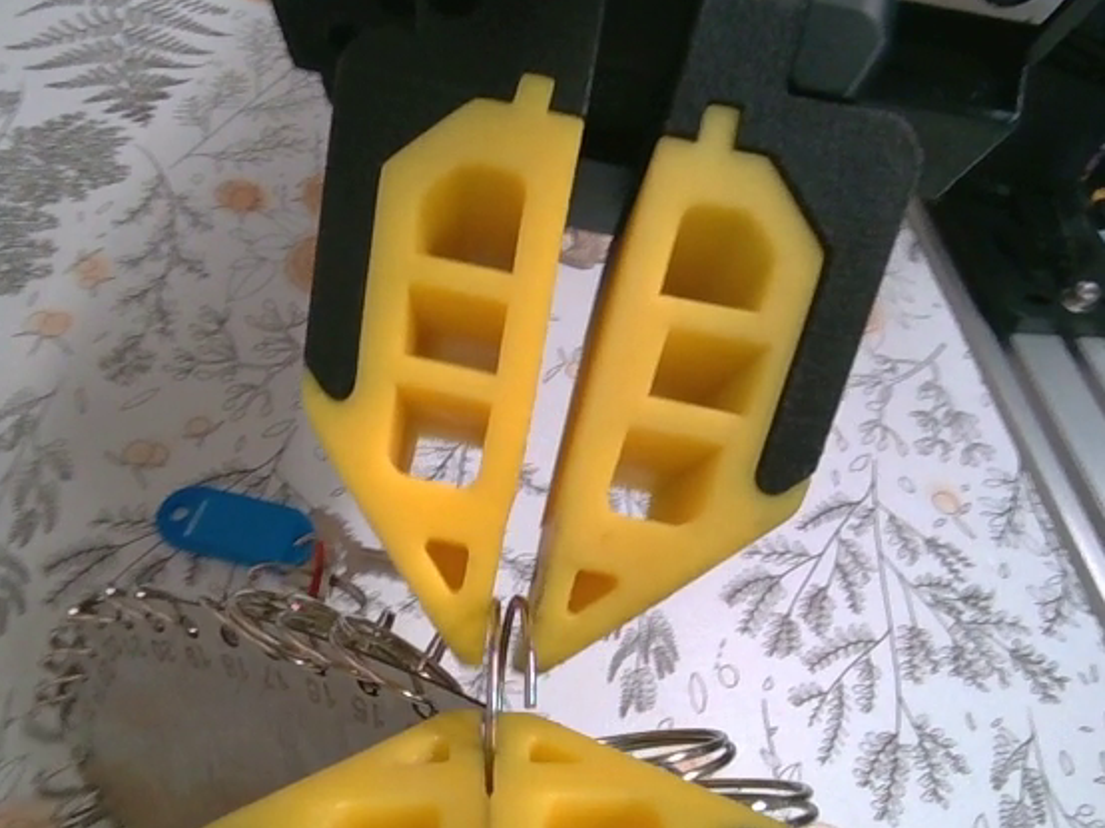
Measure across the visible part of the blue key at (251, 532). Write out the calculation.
True size: about 5.4 cm
Endpoints: (161, 504), (326, 557)
Size in pixels = sqrt((326 - 161)^2 + (557 - 504)^2) = 173 px
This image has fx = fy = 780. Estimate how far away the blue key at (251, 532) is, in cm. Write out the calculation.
Depth = focal length * true size / size in pixels = 780 * 5.4 / 173 = 24.3 cm
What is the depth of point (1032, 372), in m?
0.309
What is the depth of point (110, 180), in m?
0.317
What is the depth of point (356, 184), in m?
0.081
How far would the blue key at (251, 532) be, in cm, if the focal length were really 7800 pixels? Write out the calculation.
Depth = focal length * true size / size in pixels = 7800 * 5.4 / 173 = 243.5 cm
